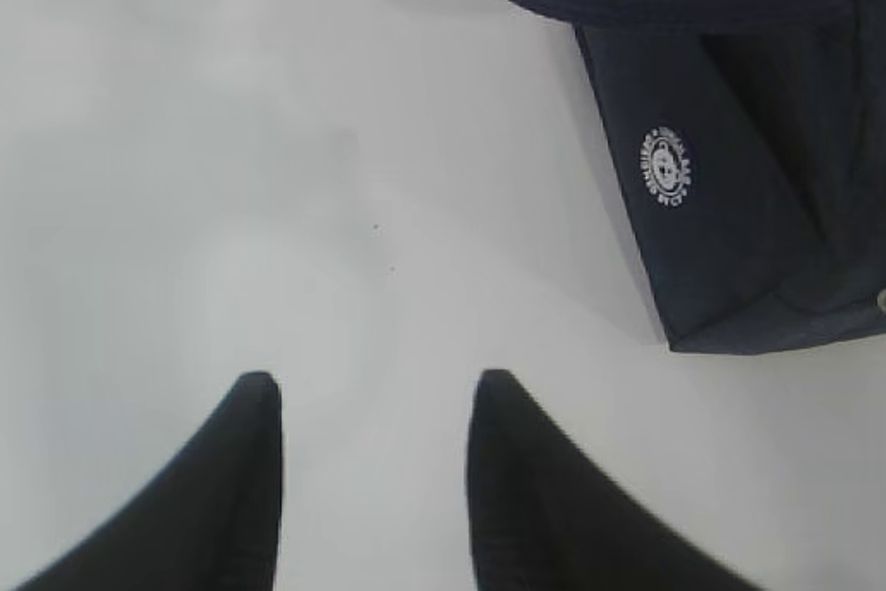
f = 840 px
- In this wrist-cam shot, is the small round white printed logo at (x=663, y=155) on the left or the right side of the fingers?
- Right.
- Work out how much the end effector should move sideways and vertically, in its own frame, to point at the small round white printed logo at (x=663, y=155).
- Right 12.7 cm, then down 3.6 cm.
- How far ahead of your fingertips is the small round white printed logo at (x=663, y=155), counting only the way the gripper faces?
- 24.5 cm.
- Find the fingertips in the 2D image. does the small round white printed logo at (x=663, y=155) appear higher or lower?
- Higher.
